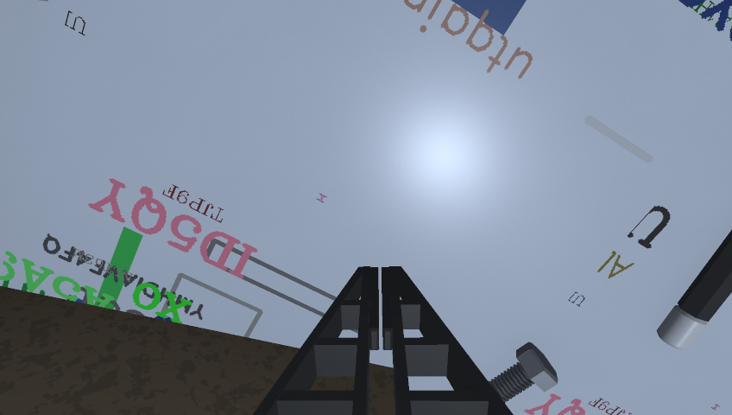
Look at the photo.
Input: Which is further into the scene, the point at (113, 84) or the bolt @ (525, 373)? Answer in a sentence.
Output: Between the bolt @ (525, 373) and the point at (113, 84), the one that lies farther from the camera is the bolt @ (525, 373).
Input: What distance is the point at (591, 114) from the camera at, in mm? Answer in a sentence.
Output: From the lens, the point at (591, 114) is about 103 millimetres away.
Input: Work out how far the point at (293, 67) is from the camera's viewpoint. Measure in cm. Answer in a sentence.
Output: Looking through the camera, the point at (293, 67) is about 9.9 centimetres away.
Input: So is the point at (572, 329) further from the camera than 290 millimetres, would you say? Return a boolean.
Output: false
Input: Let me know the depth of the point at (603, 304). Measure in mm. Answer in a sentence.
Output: Measured from the camera, the point at (603, 304) is 125 millimetres away.
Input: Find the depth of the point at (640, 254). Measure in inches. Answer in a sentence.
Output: The point at (640, 254) has a depth from the camera of 4.6 inches.
